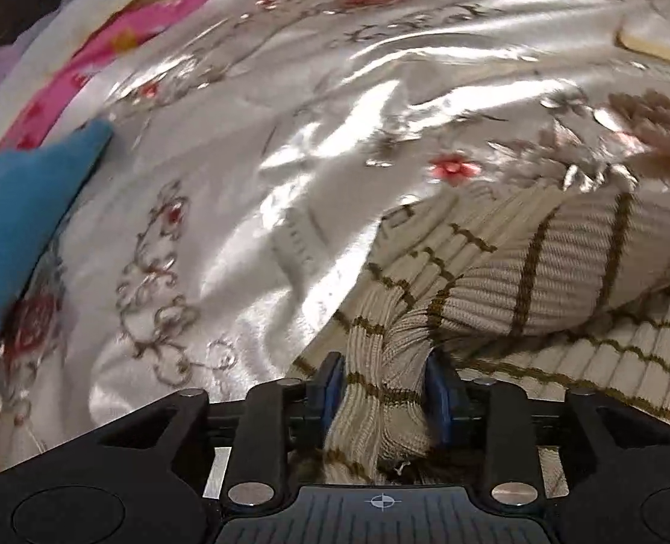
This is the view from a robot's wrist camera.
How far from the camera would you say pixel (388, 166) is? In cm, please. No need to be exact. Estimated at 31 centimetres.
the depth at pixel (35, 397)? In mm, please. Its depth is about 269 millimetres.
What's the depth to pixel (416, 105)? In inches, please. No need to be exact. 13 inches, roughly.
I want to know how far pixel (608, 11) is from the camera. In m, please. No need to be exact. 0.36 metres from the camera.
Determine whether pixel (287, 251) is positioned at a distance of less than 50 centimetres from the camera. Yep.
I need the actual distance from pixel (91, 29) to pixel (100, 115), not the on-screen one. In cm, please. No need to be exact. Around 19 centimetres.
